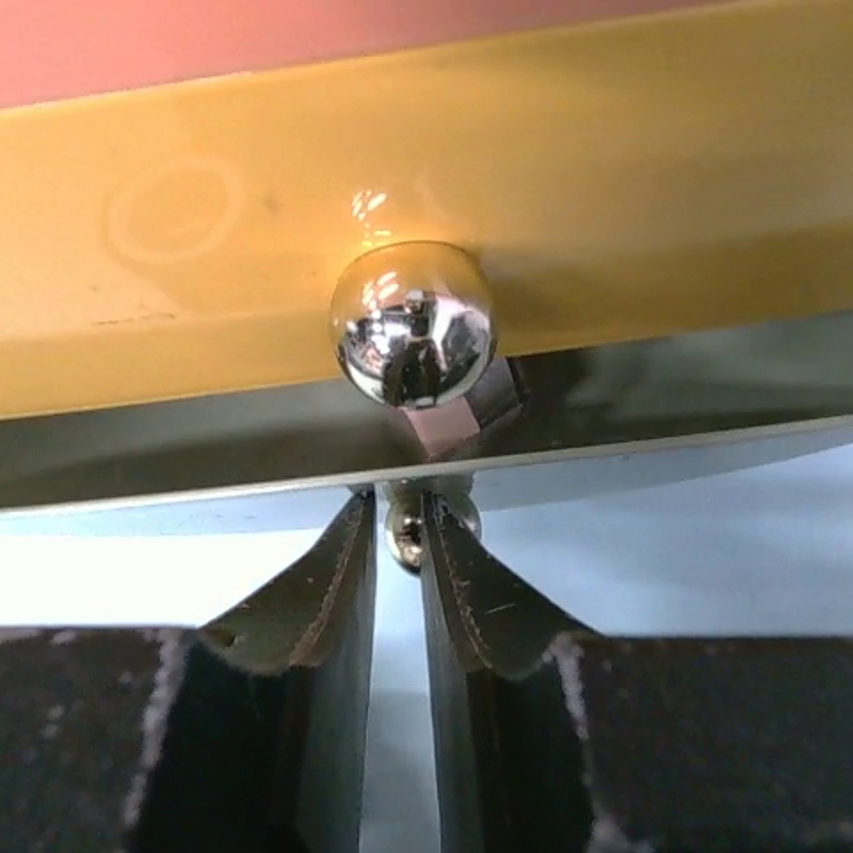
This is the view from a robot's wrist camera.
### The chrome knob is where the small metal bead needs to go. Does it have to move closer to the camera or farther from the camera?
closer

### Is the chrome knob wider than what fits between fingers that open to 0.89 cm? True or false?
true

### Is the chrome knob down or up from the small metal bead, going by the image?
up

